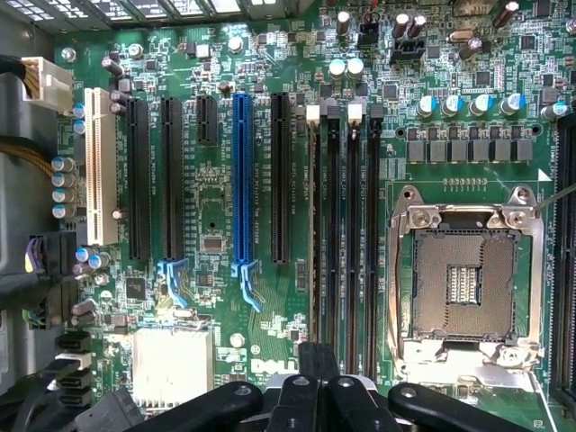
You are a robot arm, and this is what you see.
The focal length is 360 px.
Along the viewing direction, how far away is the green motherboard @ x=215, y=225?
A: 13 cm
B: 9 cm
C: 20 cm
Answer:
C: 20 cm
camera to the spot at x=276, y=14 distance pls
A: 9 cm
B: 19 cm
C: 13 cm
Answer:
B: 19 cm
distance camera the spot at x=571, y=314
A: 18 cm
B: 28 cm
Answer:
A: 18 cm
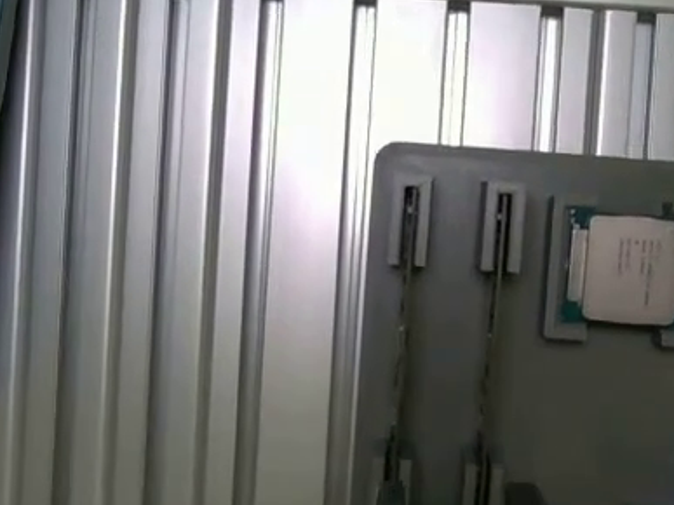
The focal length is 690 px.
Along the viewing direction, how far away is the spot at x=119, y=310?
A: 6 cm
B: 14 cm
C: 31 cm
Answer:
C: 31 cm
camera to the spot at x=37, y=424 distance pls
A: 31 cm
B: 16 cm
C: 8 cm
D: 61 cm
Answer:
A: 31 cm
distance camera the processor @ x=631, y=267
A: 14 cm
B: 26 cm
Answer:
B: 26 cm
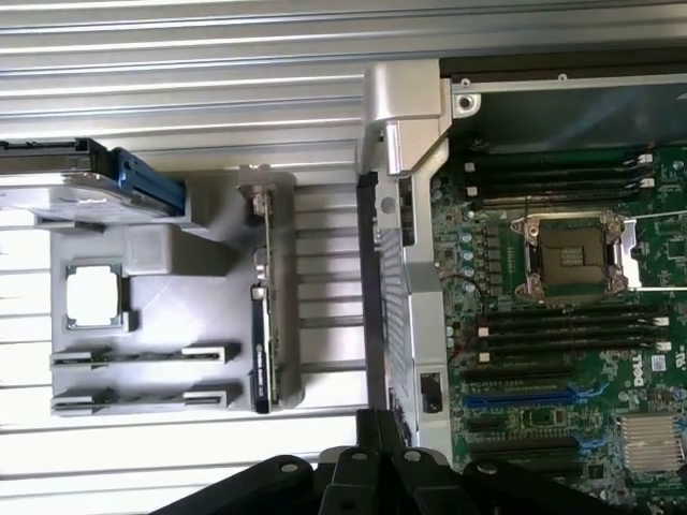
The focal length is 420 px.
Along the viewing direction, how far away is the CPU socket @ x=569, y=253?
A: 3 cm
B: 36 cm
C: 8 cm
D: 17 cm
Answer:
B: 36 cm
camera to the spot at x=353, y=337 distance pls
A: 17 cm
B: 8 cm
C: 82 cm
D: 38 cm
Answer:
D: 38 cm
distance camera the spot at x=83, y=332
A: 36 cm
B: 21 cm
Answer:
A: 36 cm
